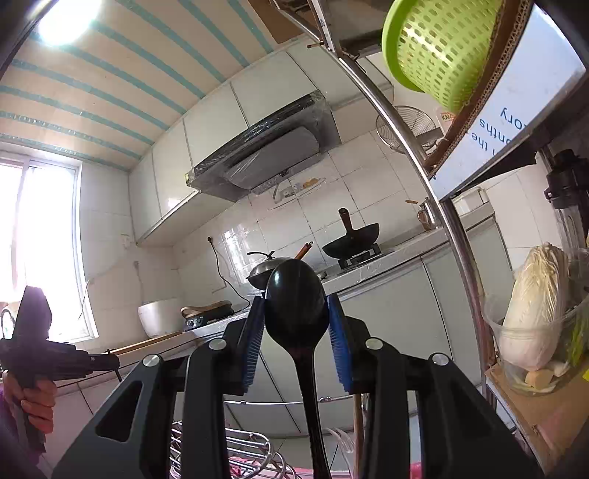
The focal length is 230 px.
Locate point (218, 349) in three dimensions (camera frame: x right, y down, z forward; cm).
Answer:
(-2.9, 4.0, 7.5)

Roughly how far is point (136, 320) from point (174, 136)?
1.396 metres

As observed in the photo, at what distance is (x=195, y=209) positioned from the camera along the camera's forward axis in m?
1.490

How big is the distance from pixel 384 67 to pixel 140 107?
1.652 m

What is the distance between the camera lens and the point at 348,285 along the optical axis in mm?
834

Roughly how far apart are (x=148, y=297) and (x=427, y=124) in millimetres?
1899

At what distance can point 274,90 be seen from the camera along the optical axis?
116.3 centimetres

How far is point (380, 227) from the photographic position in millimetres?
1343

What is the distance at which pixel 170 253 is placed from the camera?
186.6 centimetres

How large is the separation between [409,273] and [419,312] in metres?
0.162

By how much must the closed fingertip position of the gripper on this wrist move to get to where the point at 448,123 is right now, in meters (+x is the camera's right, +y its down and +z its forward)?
(0.218, -0.207, 0.106)

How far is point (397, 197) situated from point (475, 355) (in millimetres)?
1019

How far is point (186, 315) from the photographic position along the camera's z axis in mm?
1143

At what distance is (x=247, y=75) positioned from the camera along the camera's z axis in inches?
48.85

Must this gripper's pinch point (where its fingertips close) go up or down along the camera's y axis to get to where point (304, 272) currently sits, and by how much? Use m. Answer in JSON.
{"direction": "up", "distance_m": 0.020}

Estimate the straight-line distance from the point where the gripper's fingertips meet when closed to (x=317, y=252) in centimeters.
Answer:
135.1

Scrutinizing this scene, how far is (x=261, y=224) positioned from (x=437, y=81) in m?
1.521

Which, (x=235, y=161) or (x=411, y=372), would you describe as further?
(x=235, y=161)

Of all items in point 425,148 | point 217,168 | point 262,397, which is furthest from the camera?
point 217,168

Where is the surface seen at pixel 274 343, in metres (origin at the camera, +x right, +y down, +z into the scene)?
(-0.095, 0.447, 0.935)

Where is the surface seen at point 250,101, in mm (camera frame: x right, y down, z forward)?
(-285, -893, 1216)

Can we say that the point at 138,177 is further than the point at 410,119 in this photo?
Yes

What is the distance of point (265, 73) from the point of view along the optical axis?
1.195 meters

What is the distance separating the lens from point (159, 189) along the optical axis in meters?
1.446

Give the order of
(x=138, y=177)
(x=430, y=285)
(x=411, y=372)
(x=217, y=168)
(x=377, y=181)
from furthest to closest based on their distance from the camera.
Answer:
(x=138, y=177), (x=377, y=181), (x=217, y=168), (x=430, y=285), (x=411, y=372)

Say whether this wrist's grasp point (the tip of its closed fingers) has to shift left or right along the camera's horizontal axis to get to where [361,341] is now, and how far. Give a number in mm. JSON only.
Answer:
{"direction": "right", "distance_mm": 26}

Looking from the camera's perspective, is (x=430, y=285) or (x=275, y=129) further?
(x=275, y=129)
